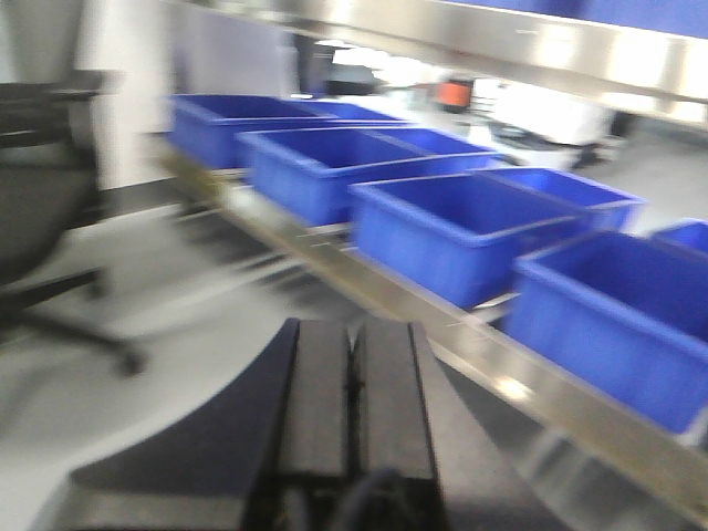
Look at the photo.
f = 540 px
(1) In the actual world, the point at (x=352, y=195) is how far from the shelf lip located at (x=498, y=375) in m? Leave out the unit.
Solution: 0.55
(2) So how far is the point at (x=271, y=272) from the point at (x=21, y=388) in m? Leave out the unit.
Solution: 0.99
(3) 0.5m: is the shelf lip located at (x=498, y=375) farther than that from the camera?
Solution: yes
